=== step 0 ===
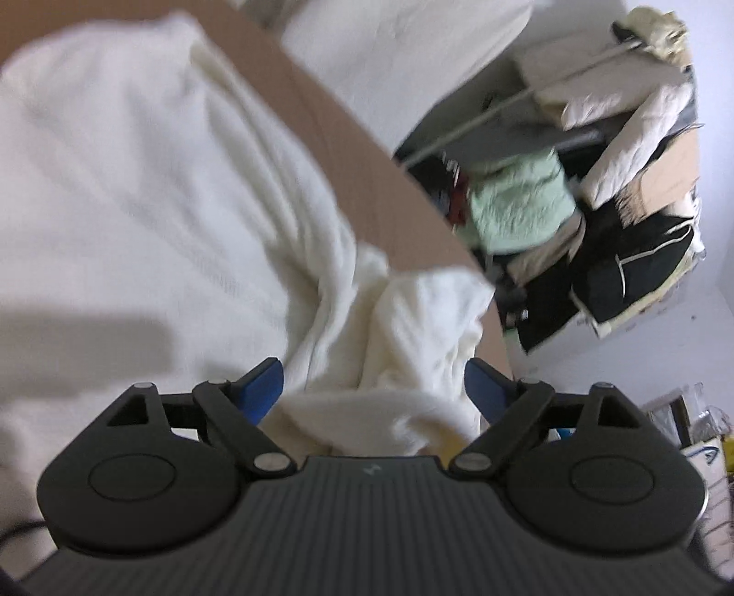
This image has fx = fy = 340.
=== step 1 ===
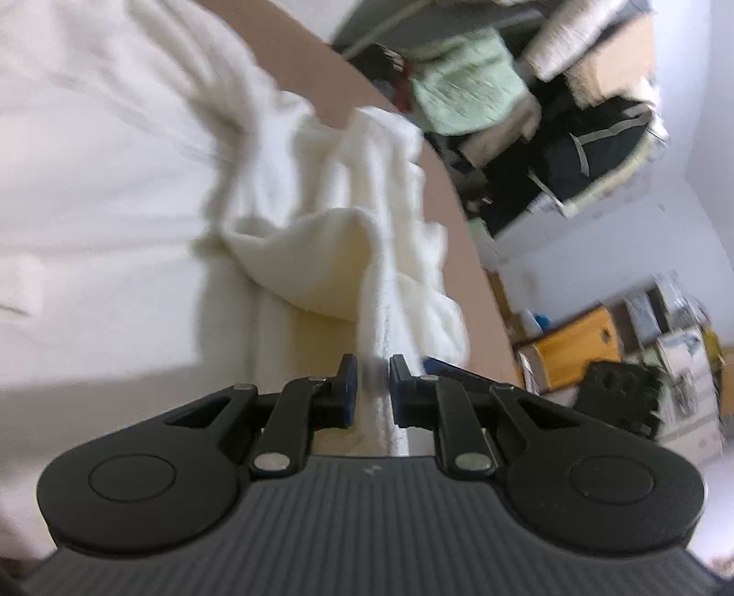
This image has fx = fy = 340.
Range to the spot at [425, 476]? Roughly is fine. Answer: Looks like 6 centimetres.
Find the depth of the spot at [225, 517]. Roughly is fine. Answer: It's about 5 centimetres away.
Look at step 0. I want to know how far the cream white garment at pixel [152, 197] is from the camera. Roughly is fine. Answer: The cream white garment at pixel [152, 197] sits about 17 centimetres away.
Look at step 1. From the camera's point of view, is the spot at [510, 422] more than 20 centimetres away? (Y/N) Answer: N
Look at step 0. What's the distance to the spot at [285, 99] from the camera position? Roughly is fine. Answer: The depth is 37 centimetres.
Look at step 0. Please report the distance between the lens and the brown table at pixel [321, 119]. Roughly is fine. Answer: Roughly 43 centimetres.
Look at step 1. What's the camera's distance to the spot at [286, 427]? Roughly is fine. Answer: It's roughly 7 centimetres from the lens.
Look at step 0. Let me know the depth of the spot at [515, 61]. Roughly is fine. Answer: Approximately 91 centimetres.
